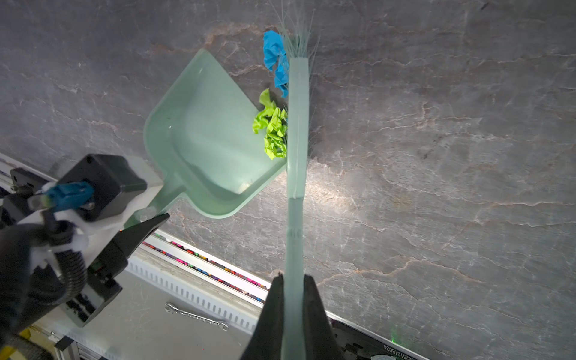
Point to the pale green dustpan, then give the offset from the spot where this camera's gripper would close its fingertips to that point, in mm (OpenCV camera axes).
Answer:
[206,140], offset (-105, -89, 158)

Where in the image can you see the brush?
(297, 125)

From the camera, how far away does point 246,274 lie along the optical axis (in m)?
0.32

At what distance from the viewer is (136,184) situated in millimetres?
135

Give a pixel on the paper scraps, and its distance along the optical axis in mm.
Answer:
(273,125), 215 mm

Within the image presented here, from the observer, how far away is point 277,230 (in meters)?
0.27

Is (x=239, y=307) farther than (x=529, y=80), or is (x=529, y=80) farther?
(x=239, y=307)

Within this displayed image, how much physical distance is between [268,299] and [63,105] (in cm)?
40.9

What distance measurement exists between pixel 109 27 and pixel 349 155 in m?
0.31

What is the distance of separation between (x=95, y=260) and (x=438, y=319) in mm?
375

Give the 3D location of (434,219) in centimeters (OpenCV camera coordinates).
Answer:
(15.4, 4.6, 21.8)

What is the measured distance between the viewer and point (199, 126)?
248 mm

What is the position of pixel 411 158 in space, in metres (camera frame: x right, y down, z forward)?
(0.120, -0.014, 0.204)

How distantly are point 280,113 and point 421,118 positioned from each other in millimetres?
136

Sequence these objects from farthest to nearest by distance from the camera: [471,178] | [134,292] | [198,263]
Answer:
1. [134,292]
2. [198,263]
3. [471,178]

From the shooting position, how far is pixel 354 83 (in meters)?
0.19

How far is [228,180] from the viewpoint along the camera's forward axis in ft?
0.86

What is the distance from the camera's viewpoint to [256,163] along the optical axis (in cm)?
24.7

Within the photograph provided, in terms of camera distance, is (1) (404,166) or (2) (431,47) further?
(1) (404,166)

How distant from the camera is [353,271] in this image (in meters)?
0.27
